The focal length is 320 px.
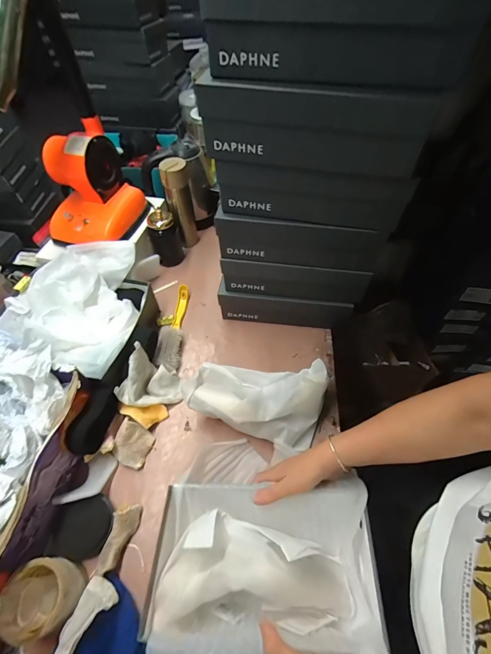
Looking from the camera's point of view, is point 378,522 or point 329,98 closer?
point 329,98

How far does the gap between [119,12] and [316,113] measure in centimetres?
92.7

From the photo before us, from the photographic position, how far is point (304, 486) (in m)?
0.460

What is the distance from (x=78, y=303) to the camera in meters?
0.646

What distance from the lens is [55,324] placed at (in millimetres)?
642

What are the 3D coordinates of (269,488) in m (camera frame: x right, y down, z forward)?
(0.036, 0.241, 0.476)

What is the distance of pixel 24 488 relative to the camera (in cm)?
44.9

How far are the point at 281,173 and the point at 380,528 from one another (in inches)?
22.05

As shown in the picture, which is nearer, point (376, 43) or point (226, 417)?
point (376, 43)

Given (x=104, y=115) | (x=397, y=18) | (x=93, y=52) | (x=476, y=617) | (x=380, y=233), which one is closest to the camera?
(x=476, y=617)

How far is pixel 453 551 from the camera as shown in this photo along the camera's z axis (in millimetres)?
308

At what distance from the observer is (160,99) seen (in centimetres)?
107.6

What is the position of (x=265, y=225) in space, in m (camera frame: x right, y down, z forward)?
(0.035, -0.175, 0.551)

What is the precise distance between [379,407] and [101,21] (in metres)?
1.467

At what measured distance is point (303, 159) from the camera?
0.443 meters

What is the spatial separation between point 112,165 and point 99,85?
0.585 m

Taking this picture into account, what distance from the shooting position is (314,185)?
480 millimetres

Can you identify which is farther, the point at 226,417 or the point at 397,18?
the point at 226,417

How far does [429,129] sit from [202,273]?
2.107 ft

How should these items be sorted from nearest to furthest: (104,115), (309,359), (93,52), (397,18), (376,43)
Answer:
(397,18) → (376,43) → (309,359) → (93,52) → (104,115)

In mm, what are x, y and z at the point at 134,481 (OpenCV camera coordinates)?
(-200, 279, 576)

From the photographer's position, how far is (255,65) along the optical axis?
0.380 metres

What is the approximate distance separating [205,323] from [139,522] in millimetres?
426
